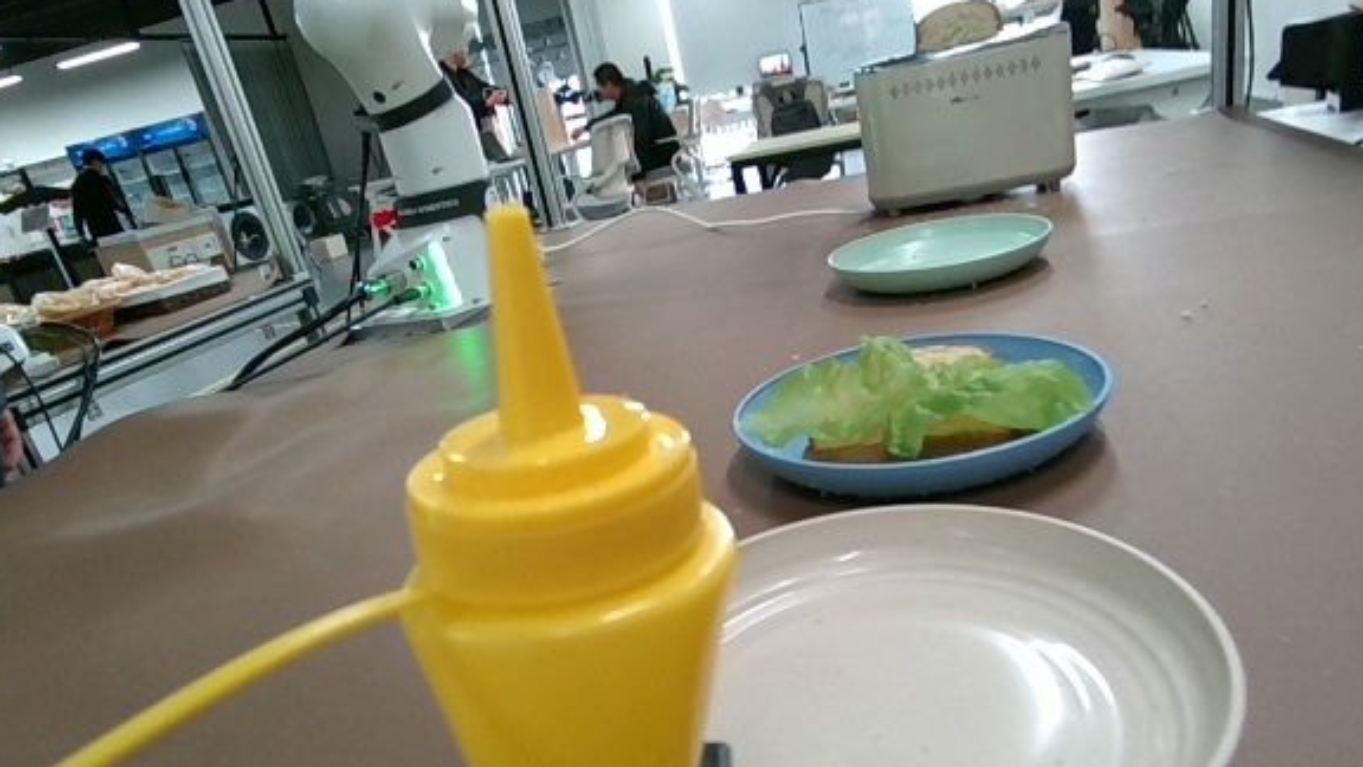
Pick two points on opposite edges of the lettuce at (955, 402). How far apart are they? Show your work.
True size ≈ 15.1 cm
Opposite edges: (775, 386), (1075, 413)
Size in the image = √((1075 − 775)² + (413 − 386)²) = 301 px
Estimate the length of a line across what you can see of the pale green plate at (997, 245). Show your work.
True size ≈ 19.2 cm
Opposite edges: (836, 274), (1050, 234)
Size in the image = √((1050 − 836)² + (274 − 234)²) = 218 px
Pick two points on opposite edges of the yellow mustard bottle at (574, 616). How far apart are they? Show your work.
True size ≈ 3.7 cm
Opposite edges: (408, 614), (718, 619)
Size in the image = √((718 − 408)² + (619 − 614)²) = 310 px
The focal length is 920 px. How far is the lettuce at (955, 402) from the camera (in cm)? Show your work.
Distance from the camera = focal length × true size / size in the image = 920 × 15.1 / 301 = 46.2 cm
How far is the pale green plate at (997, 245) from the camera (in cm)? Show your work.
Distance from the camera = focal length × true size / size in the image = 920 × 19.2 / 218 = 81.0 cm
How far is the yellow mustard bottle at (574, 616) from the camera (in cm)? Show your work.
Distance from the camera = focal length × true size / size in the image = 920 × 3.7 / 310 = 11.0 cm
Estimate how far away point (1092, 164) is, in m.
1.221
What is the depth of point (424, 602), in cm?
10.7
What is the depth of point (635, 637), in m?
0.105
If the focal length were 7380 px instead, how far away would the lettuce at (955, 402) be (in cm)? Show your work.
Distance from the camera = focal length × true size / size in the image = 7380 × 15.1 / 301 = 370.2 cm
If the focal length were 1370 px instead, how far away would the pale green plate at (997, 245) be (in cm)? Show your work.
Distance from the camera = focal length × true size / size in the image = 1370 × 19.2 / 218 = 120.7 cm
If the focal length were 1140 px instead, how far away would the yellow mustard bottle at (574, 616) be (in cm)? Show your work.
Distance from the camera = focal length × true size / size in the image = 1140 × 3.7 / 310 = 13.6 cm
